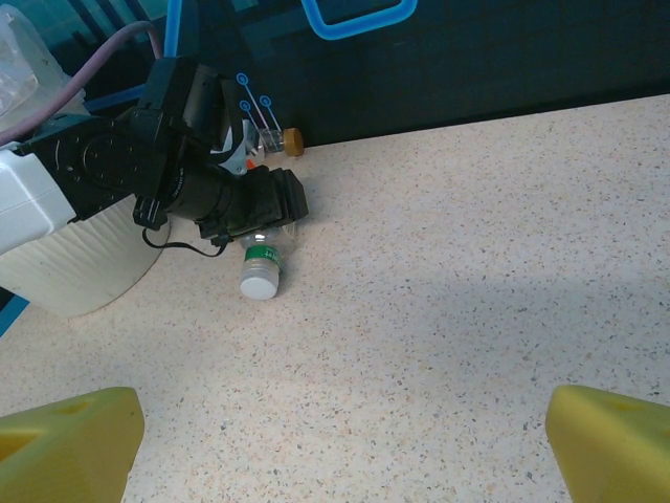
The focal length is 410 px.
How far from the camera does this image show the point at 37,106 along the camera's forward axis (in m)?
0.416

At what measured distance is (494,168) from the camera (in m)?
0.464

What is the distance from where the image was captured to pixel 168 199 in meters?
0.329

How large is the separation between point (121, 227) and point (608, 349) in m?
0.543

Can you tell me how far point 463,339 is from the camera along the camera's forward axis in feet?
1.135

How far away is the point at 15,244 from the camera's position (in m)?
0.259

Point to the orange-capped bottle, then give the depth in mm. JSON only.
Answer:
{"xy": [277, 139], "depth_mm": 615}

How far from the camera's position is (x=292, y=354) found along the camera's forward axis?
397 millimetres

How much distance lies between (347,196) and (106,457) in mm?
462

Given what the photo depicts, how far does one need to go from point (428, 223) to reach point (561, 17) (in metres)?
0.256

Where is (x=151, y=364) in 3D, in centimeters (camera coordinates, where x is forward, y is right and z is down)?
(45.6, -20.7, 12.1)

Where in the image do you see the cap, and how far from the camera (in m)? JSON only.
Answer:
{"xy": [258, 278], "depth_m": 0.422}

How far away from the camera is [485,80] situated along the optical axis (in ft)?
1.626

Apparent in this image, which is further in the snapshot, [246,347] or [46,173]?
[246,347]

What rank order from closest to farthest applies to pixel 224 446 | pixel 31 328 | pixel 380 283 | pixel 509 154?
pixel 224 446 < pixel 380 283 < pixel 509 154 < pixel 31 328

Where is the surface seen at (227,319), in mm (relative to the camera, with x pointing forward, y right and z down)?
(458, -122, 71)

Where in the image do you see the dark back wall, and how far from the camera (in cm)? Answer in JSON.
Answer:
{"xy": [471, 51], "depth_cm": 47.4}

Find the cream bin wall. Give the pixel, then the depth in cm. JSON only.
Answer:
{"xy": [72, 267], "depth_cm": 50.1}

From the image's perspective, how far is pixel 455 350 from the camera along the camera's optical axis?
0.341 meters

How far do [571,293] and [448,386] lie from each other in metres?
0.128
